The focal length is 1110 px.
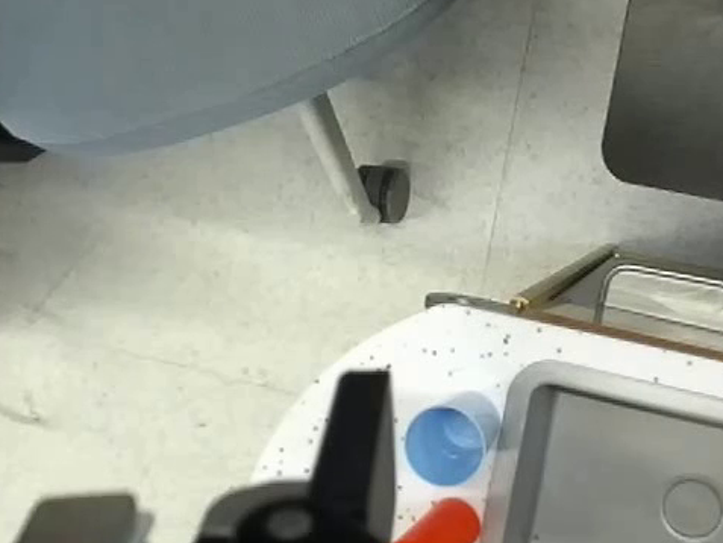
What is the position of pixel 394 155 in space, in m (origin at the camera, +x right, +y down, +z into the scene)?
(0.040, -0.134, 1.290)

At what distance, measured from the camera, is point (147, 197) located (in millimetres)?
1413

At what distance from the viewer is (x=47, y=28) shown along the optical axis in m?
0.919

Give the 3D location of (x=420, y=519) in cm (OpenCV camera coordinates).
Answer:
(3.8, 15.6, 69.8)

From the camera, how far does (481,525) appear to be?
2.332ft

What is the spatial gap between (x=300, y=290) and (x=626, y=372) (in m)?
0.720

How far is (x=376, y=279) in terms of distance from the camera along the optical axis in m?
1.311

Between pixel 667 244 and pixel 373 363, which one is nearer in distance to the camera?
pixel 373 363

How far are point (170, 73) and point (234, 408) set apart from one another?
610 millimetres

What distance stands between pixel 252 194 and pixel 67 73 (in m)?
0.460

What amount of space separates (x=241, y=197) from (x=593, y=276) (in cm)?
56.2

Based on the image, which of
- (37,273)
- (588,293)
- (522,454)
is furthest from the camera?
(37,273)

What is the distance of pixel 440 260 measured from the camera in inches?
50.39

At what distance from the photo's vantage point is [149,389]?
4.719 ft

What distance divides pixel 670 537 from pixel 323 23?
1.453ft

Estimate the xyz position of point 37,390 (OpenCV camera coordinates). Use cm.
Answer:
(-41.0, 15.3, 150.0)

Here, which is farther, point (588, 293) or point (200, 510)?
point (200, 510)

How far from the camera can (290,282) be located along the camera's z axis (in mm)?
1352

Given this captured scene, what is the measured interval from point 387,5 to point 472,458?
35.1cm

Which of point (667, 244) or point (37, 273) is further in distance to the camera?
point (37, 273)

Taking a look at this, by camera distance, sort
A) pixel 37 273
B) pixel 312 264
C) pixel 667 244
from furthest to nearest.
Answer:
pixel 37 273
pixel 312 264
pixel 667 244

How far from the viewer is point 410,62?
4.185 feet

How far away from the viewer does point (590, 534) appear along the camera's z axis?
0.745 metres
